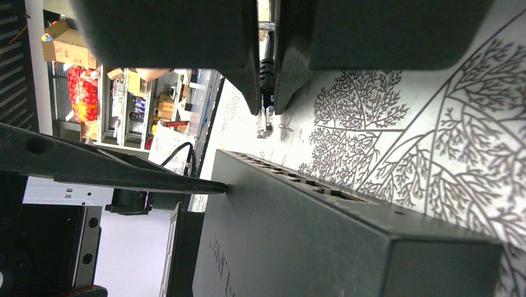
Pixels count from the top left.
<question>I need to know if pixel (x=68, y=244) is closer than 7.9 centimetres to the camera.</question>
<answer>No</answer>
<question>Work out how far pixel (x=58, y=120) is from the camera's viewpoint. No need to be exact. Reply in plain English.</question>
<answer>Its depth is about 371 centimetres.</answer>
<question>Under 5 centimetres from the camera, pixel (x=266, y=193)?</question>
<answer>No</answer>
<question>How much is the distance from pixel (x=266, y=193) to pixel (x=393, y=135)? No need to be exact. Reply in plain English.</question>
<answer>Around 4 centimetres.</answer>
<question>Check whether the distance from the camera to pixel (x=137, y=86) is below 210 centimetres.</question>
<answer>No</answer>
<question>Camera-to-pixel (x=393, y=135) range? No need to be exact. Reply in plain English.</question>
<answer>7 centimetres from the camera.</answer>
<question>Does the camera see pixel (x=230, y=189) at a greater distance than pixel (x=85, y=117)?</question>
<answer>No</answer>
